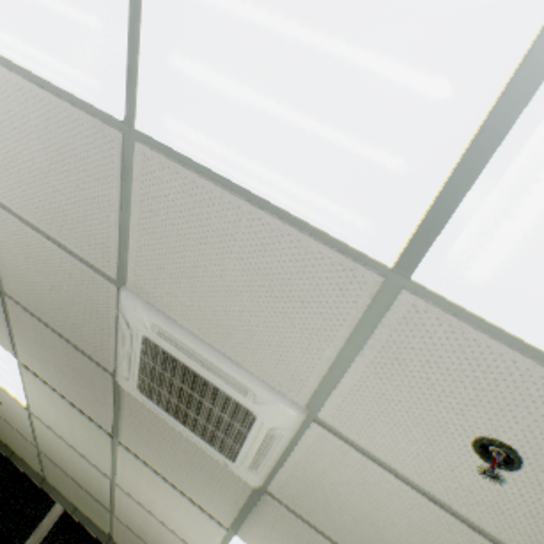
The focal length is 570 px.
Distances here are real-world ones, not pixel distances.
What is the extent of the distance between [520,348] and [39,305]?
8.75 ft

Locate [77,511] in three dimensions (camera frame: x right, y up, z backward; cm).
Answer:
(-227, -269, -670)

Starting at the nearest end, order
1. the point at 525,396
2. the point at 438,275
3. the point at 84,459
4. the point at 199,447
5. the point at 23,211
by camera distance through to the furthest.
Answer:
the point at 438,275
the point at 525,396
the point at 23,211
the point at 199,447
the point at 84,459

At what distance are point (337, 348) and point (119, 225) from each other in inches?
39.1

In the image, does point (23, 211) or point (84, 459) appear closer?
point (23, 211)

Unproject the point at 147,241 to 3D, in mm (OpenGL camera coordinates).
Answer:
(-523, 128, -2316)

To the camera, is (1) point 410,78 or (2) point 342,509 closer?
(1) point 410,78

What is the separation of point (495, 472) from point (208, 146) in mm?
1445

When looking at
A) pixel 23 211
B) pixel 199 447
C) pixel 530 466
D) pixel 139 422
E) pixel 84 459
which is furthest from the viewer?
pixel 84 459

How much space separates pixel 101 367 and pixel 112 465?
64.4 inches

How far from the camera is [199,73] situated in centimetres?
158

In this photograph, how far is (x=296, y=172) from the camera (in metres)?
1.68

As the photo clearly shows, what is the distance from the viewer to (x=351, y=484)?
2.79m

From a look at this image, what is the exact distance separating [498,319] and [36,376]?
3707 mm

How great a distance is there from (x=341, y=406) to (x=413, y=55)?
1499mm

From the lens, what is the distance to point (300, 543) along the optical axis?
3590 mm

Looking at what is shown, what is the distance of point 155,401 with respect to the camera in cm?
324

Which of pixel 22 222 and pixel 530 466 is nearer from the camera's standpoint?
pixel 530 466

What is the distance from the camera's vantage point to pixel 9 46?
1897 mm

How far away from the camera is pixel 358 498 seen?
2847 millimetres

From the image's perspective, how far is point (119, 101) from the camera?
182 centimetres

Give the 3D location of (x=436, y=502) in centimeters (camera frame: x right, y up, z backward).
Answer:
(60, -86, -254)

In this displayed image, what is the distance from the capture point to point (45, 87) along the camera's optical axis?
1.98m
